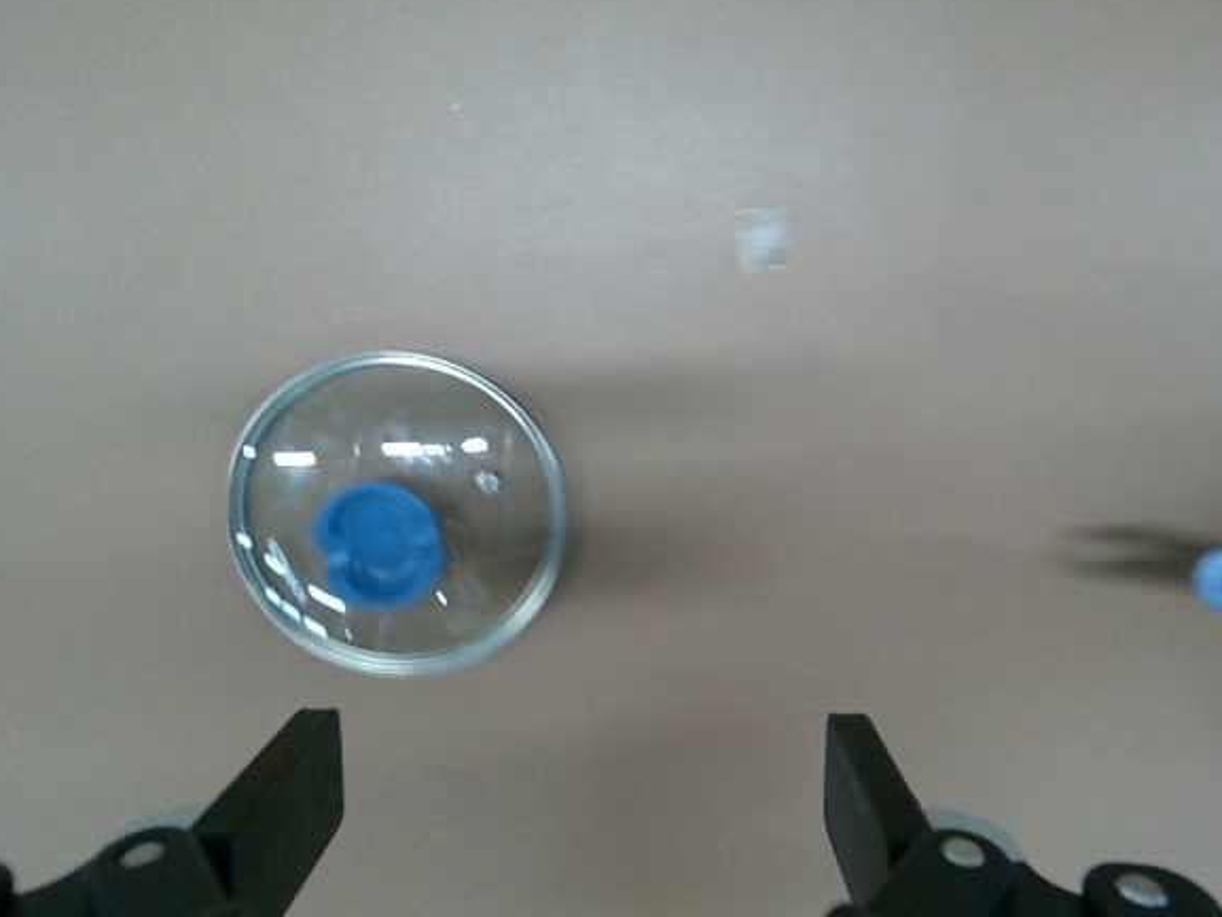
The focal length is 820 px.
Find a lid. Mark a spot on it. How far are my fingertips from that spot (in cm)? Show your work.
Where the fingertips would meet: pixel (588, 728), depth ~ 16.4 cm
Lid: pixel (401, 505), depth ~ 38.6 cm
Forward = object depth - fingertip depth = 38.6 - 16.4 = 22.2 cm
Right of the fingertips ~ -10.2 cm
Down from the fingertips ~ -2.1 cm
Total distance = sqrt(forward**2 + right**2 + down**2) = sqrt(22.2**2 + (-10.2)**2 + (-2.1)**2) = 24.5 cm
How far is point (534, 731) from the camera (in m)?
0.457
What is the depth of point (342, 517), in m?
0.383
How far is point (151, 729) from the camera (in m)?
0.441
